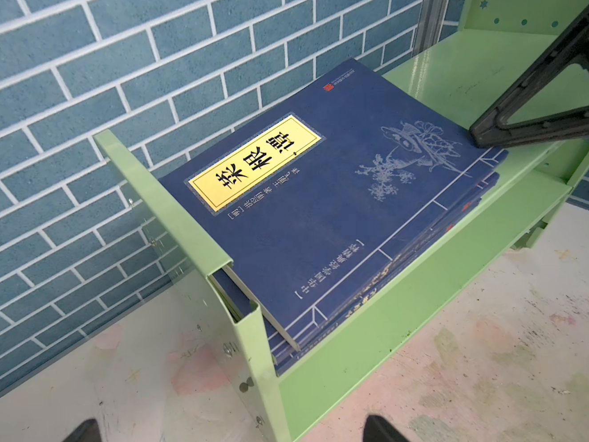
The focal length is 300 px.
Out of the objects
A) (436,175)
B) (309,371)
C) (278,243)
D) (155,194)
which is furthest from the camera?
(309,371)

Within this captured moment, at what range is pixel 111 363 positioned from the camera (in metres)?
0.442

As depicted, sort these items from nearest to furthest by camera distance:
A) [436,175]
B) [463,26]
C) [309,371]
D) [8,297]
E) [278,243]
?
[278,243], [436,175], [309,371], [8,297], [463,26]

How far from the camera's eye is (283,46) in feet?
1.742

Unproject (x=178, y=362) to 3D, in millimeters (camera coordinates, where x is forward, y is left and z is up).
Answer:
(445, 190, -217)

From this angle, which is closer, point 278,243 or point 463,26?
point 278,243

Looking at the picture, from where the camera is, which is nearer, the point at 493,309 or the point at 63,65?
the point at 63,65

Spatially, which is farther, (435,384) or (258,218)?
(435,384)

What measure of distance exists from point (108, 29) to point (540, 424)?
2.211 feet

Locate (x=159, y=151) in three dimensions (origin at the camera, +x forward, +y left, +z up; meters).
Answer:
(0.448, 0.213, 0.101)

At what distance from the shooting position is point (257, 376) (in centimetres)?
14.6

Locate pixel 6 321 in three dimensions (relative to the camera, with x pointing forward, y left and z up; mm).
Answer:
(379, 456, -145)

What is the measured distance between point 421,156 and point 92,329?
59.0 centimetres

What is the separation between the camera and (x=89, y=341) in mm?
468

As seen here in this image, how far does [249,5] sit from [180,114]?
0.569 feet

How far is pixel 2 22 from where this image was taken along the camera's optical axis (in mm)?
277

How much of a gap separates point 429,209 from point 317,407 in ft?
0.684

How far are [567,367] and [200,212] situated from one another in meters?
0.517

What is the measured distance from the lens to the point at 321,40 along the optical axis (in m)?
0.582

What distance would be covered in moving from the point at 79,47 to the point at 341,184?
1.159ft

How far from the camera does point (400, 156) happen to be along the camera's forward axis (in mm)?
216

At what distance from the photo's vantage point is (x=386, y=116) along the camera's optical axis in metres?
0.239

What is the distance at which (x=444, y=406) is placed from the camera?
411 mm
